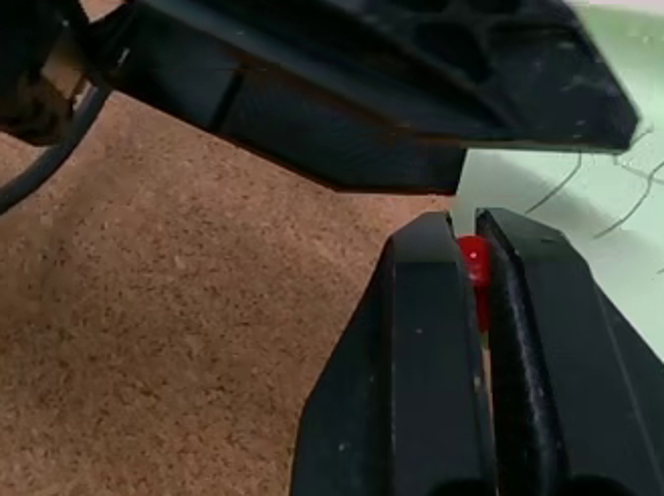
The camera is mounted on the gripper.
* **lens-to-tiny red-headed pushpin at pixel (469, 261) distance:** 8.3 centimetres
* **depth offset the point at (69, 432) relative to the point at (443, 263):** 9.8 centimetres
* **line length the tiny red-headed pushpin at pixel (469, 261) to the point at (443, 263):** 0.6 centimetres
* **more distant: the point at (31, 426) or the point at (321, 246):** the point at (321, 246)
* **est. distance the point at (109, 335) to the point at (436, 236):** 12.9 centimetres
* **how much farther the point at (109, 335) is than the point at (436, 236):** 11.1 centimetres
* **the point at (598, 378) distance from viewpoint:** 6.6 centimetres
